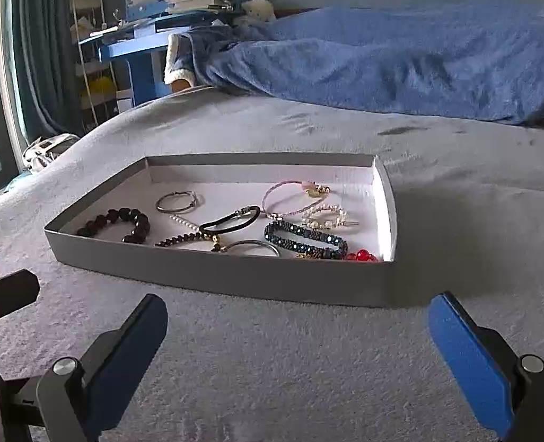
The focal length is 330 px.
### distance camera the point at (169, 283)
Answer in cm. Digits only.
22.7

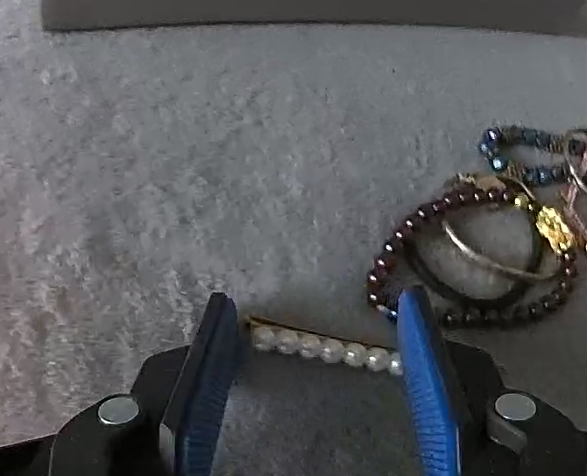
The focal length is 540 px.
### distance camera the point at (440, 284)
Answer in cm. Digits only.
14.8

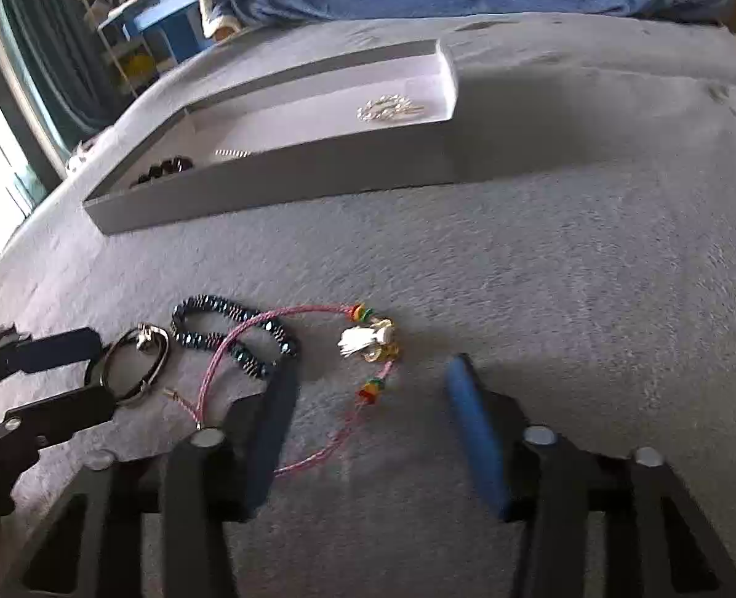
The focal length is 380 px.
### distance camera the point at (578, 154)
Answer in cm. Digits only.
18.5

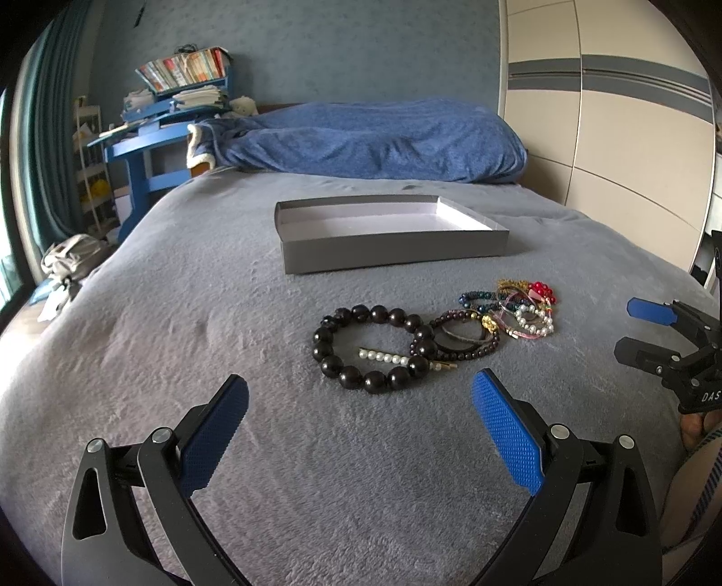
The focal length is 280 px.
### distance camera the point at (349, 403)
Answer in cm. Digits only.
15.3

